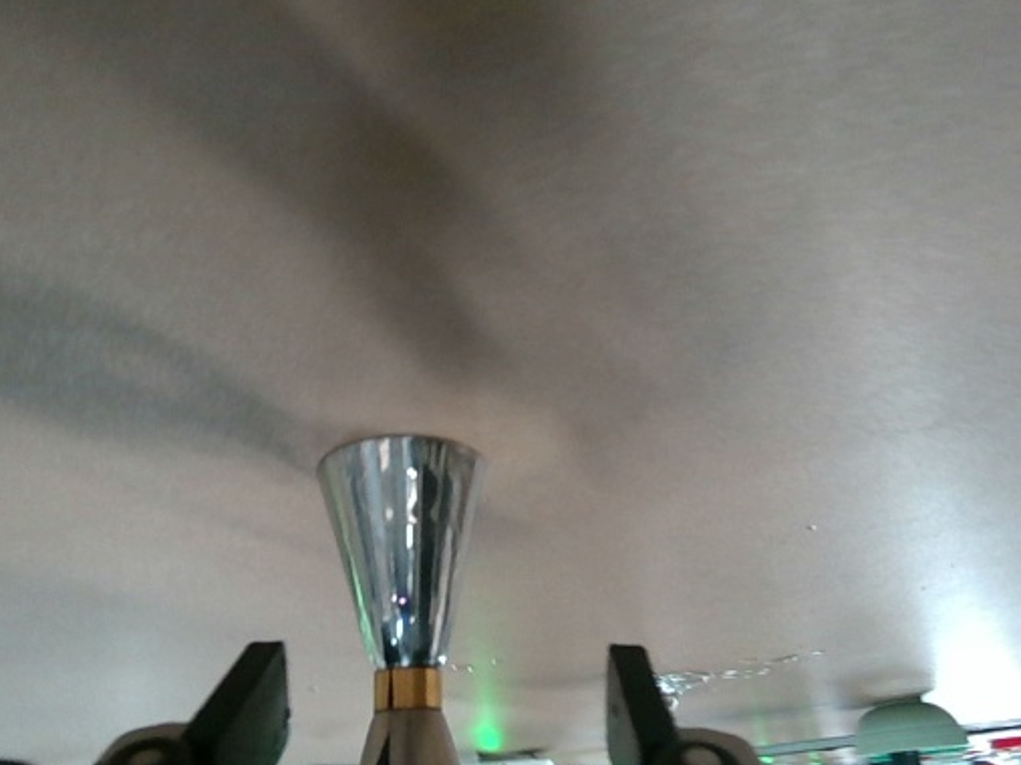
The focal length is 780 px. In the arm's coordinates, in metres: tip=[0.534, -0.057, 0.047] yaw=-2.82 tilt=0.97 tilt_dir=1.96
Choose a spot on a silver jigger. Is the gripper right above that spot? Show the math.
Silver jigger: pixel (405, 536)
Where the gripper would land: (444, 708)
Gap right in the image ≈ -0.004 m
Gap up in the image ≈ 0.015 m
Image right, in the arm's axes = (cos(yaw), sin(yaw)) = (cos(-2.82), sin(-2.82)) = (-0.949, -0.316)
Image up, in the arm's axes = (-sin(yaw), cos(yaw)) = (0.316, -0.949)
Move = gap right × image right + gap up × image up = -0.004 × (-0.949, -0.316) + 0.015 × (0.316, -0.949) = (0.009, -0.013) m
Goal = tip + move = (0.534, -0.057) + (0.009, -0.013) = (0.543, -0.070) m
Distance to move = √(0.009² + (-0.013)²) = 0.016 m
Lined up (within 0.02 m)? 0.016 < 0.02, so yes
